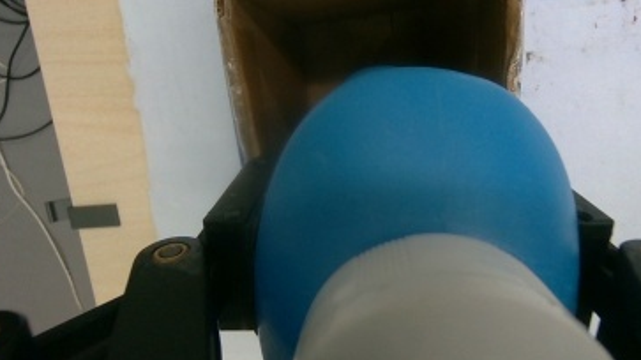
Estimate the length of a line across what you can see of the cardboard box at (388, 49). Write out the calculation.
Real size ≈ 10.2 cm
Edges: (225, 49), (520, 49)
Size in pixels = 520 − 225 = 295 px
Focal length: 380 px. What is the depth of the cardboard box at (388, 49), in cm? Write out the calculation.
Depth = focal length × real size ÷ size in pixels = 380 × 10.2 ÷ 295 = 13.1 cm
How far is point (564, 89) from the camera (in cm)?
29.6
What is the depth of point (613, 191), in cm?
31.3
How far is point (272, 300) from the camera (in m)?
0.072
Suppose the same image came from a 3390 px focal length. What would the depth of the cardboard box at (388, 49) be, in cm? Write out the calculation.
Depth = focal length × real size ÷ size in pixels = 3390 × 10.2 ÷ 295 = 117.2 cm
